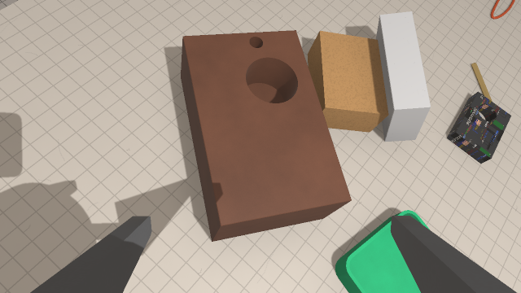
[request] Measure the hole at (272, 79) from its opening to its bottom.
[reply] 4.7 cm
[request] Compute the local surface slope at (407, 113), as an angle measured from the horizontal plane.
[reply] 90°
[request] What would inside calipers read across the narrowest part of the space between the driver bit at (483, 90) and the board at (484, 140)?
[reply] 0.5 cm
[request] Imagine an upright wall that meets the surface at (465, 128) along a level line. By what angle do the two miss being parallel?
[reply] 90°
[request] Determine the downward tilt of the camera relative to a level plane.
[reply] 63°
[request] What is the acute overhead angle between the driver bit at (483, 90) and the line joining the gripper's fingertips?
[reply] 81°
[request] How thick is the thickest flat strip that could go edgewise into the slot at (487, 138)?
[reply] 1.3 cm
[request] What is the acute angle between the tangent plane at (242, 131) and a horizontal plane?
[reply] 0°
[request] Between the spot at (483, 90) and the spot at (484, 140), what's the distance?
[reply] 8.8 cm
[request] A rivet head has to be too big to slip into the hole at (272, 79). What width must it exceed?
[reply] 5.3 cm
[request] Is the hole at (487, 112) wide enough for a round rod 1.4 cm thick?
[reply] Yep
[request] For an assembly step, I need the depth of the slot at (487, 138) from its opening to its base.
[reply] 0.4 cm
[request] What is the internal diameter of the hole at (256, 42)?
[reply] 1.4 cm
